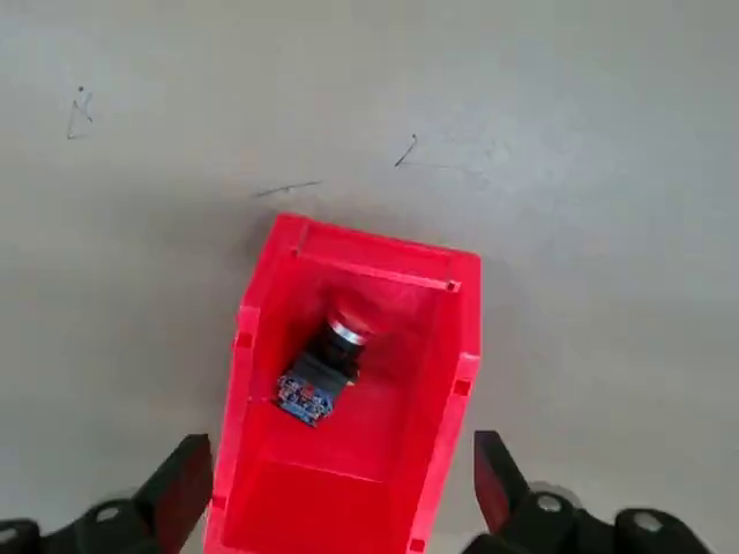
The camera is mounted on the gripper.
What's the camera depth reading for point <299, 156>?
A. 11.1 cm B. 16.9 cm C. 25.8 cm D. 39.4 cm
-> C
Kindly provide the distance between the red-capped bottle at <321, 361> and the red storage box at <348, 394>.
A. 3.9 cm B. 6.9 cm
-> A
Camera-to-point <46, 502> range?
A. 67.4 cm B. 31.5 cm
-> B
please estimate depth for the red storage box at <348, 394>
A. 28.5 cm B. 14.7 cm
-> A
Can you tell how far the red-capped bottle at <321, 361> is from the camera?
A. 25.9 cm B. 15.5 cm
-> A
